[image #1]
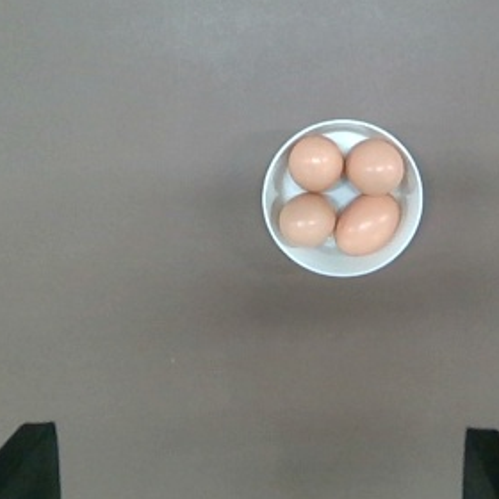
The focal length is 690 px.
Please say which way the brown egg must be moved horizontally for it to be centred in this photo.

left

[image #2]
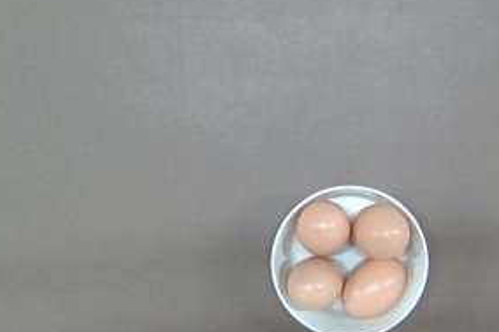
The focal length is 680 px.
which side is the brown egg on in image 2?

right

